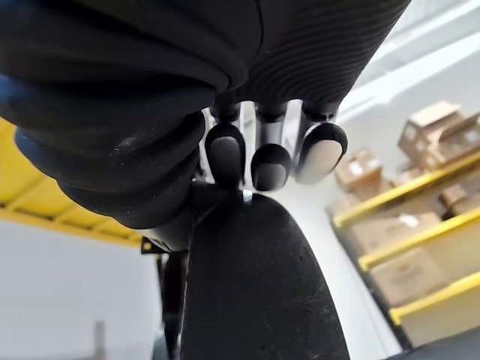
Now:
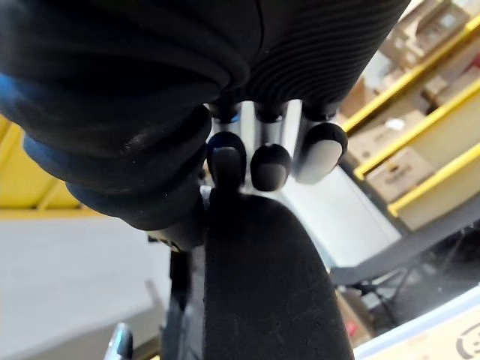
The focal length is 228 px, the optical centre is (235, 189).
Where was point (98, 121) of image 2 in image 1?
on the gripper
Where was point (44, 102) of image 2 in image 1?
on the gripper
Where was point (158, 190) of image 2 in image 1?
on the gripper
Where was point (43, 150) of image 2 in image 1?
on the gripper
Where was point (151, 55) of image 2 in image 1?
on the gripper
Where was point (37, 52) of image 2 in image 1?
on the gripper
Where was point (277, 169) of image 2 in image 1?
moved
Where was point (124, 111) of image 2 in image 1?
on the gripper
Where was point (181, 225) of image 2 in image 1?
on the gripper
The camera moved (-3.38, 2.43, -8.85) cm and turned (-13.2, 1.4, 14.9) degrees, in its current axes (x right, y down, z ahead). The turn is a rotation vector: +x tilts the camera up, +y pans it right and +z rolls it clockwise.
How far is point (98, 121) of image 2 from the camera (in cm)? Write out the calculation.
Same point in image 1: it moves with the camera, so can't triangulate
Depth by eye ≈ 5.0 cm
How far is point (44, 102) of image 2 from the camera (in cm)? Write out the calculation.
Same point in image 1: it moves with the camera, so can't triangulate
Depth by eye ≈ 4.7 cm
